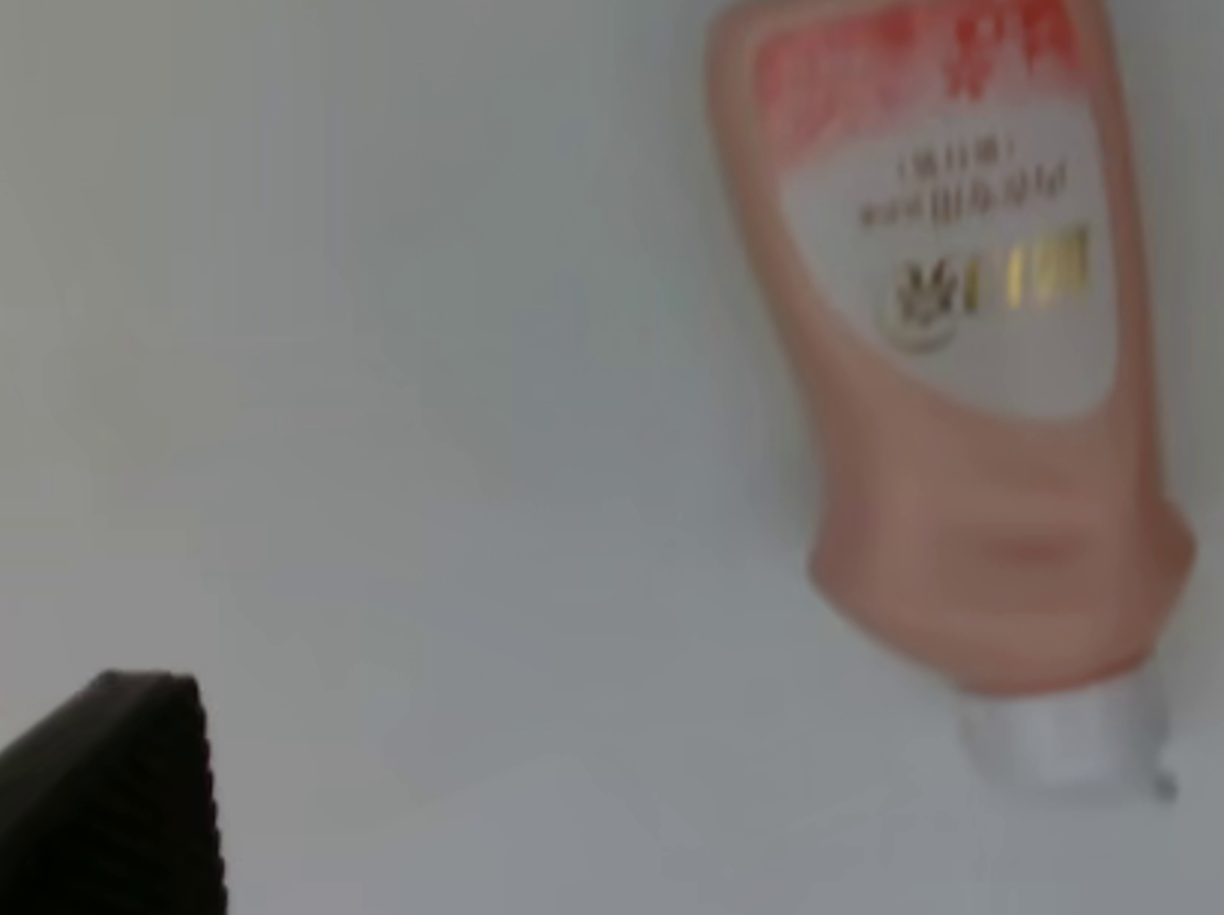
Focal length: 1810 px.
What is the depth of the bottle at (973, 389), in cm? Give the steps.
True size: about 4.4 cm
Edges: (815, 421), (1149, 354)
Size in the image = sqrt((1149 - 815)^2 + (421 - 354)^2) = 341 px
Depth = focal length * true size / size in the image = 1810 * 4.4 / 341 = 23.4 cm
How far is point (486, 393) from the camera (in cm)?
26.1
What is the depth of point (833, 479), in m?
0.242
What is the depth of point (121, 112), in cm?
25.8
